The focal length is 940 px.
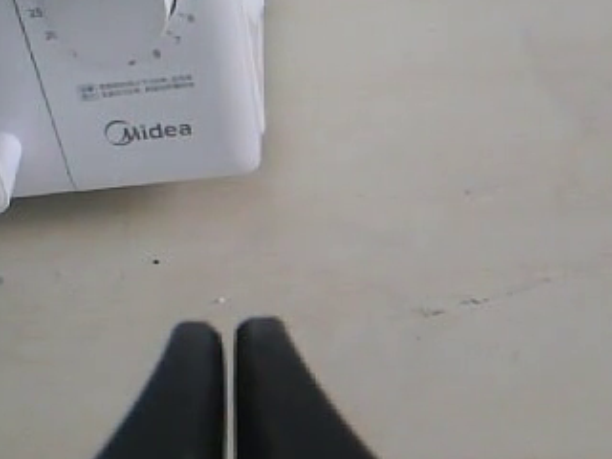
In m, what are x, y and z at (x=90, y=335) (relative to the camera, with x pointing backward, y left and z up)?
(-0.361, 0.082, -0.041)

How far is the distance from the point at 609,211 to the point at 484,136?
68 millimetres

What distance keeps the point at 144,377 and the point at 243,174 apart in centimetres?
11.8

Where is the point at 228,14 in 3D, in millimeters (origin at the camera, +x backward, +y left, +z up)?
(-348, 29, 81)

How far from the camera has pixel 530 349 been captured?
0.337 m

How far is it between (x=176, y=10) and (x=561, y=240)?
17.1 cm

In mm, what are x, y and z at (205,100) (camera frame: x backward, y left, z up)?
(-368, 40, 51)

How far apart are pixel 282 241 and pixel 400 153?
0.074 m

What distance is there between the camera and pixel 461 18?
0.509 metres

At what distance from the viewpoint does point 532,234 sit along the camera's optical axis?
0.379m

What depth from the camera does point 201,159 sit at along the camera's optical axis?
0.388 meters

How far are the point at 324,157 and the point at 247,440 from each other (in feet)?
1.112

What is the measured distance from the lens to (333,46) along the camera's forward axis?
502 millimetres

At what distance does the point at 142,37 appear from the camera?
33.4 centimetres

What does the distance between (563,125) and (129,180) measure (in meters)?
0.194

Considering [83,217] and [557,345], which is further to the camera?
[83,217]

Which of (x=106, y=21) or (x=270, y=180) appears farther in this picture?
(x=270, y=180)

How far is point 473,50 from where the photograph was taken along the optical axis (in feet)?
1.586

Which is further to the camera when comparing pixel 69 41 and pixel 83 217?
pixel 83 217

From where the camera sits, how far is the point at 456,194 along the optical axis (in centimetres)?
40.2

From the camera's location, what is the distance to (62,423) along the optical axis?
13.02 inches
